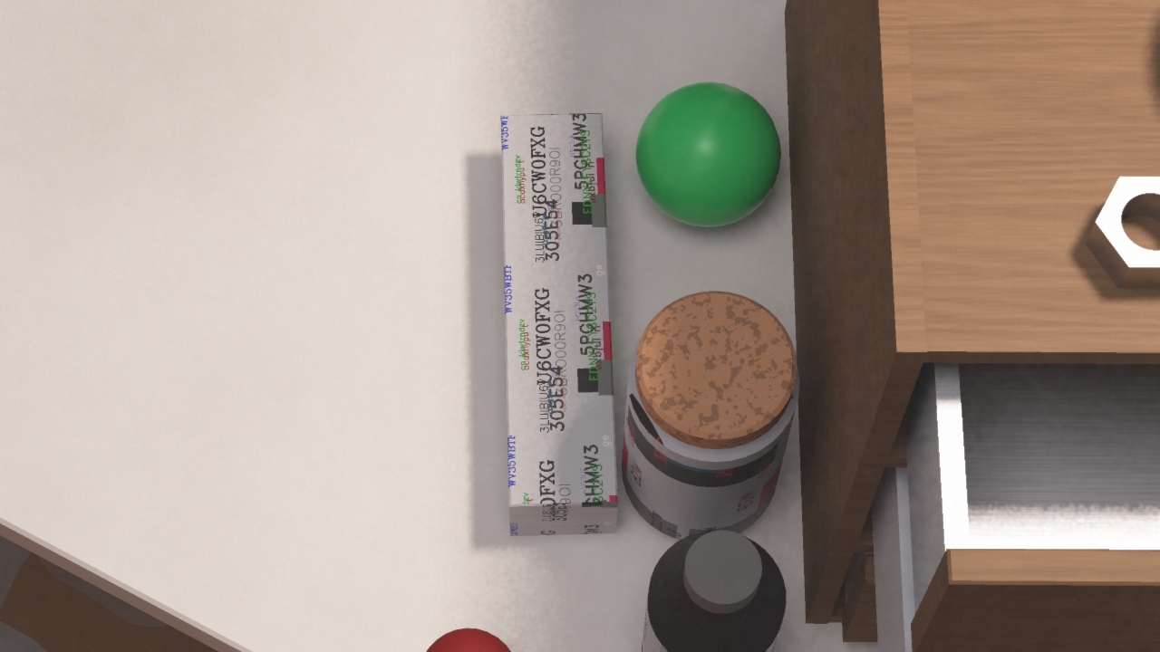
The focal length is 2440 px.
Report the depth value at the point at (515,339).
=> 1.076 m
Of the ball at (708,154) and the bottle at (714,597), which sits deeper in the scene?
=> the ball
Tell me the distance between the box at (557,326) and the bottle at (714,597).
=> 0.182 m
The jar at (708,414) and the point at (934,84): which one is nearer to the camera?
=> the point at (934,84)
How far off is the point at (506,211) from whoever took this picture?
=> 1.100 m
